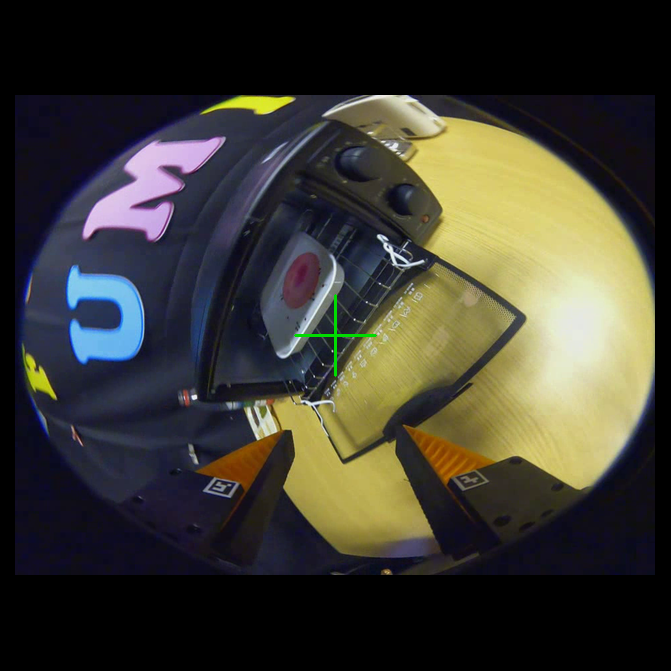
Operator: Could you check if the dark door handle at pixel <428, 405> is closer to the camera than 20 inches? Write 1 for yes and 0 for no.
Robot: 1
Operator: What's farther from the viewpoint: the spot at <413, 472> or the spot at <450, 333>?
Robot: The spot at <450, 333> lies farther out.
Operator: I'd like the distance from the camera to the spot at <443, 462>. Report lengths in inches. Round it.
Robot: Around 3 inches.
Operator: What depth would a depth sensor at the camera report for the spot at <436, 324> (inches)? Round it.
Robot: Roughly 9 inches.
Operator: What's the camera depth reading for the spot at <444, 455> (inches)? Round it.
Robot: It's roughly 4 inches from the lens.
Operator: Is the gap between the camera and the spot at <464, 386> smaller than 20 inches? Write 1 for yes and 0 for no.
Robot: 1
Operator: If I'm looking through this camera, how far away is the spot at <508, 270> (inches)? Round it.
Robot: I'd say 7 inches.
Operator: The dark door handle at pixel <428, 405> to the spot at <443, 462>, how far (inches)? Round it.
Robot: Somewhere around 5 inches.
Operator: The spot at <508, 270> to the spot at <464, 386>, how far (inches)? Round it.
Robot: Roughly 6 inches.
